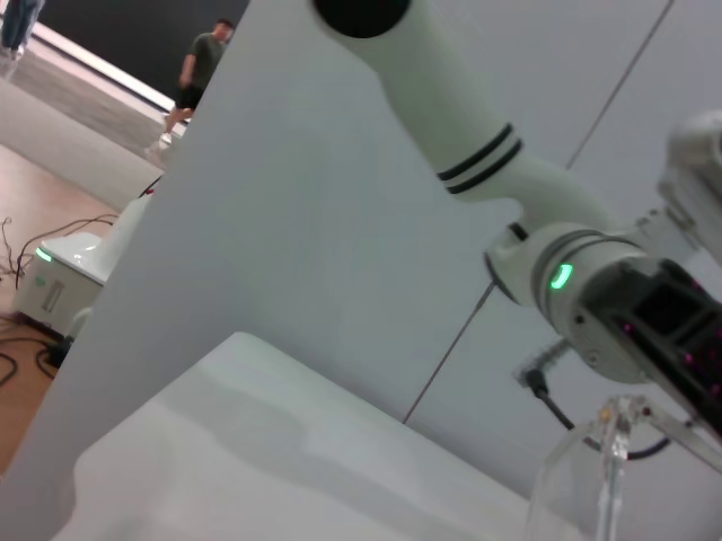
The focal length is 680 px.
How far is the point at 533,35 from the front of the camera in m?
0.687

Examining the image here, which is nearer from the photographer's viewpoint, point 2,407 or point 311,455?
point 311,455

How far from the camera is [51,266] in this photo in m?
1.720

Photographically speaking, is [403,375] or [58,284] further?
[58,284]

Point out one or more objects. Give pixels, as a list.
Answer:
- glasses (612,448)

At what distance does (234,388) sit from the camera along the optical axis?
59.6 cm

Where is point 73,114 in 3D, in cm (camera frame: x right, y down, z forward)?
(-151.6, -81.7, 354.8)

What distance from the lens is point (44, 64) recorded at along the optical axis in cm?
411.7

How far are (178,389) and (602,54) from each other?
0.513 m

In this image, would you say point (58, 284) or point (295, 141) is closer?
point (295, 141)

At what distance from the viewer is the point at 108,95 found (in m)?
4.261

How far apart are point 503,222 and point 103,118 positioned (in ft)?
11.536

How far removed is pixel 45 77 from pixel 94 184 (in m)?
1.274

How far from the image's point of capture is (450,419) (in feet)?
2.500

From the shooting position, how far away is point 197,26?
13.259 ft

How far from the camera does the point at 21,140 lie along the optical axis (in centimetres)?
304.0

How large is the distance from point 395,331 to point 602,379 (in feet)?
0.755

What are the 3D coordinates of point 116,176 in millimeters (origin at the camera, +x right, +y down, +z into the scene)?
(-1141, -438, 3117)
